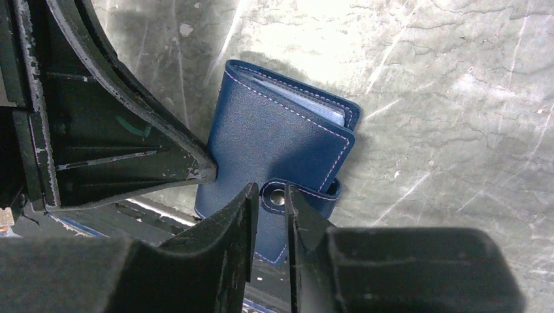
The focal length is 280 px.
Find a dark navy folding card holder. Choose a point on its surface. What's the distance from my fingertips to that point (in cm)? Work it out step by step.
Where the fingertips would meet: pixel (271, 190), depth: about 14.9 cm
Dark navy folding card holder: pixel (281, 139), depth: about 14.7 cm
Forward = object depth - fingertip depth = 14.7 - 14.9 = -0.2 cm
Right of the fingertips: about 0.6 cm
Down from the fingertips: about -2.7 cm
Straight-line distance = sqrt(forward^2 + right^2 + down^2) = sqrt((-0.2)^2 + 0.6^2 + (-2.7)^2) = 2.8 cm
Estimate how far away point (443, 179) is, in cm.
14.1
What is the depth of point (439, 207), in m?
0.15
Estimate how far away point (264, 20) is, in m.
0.14
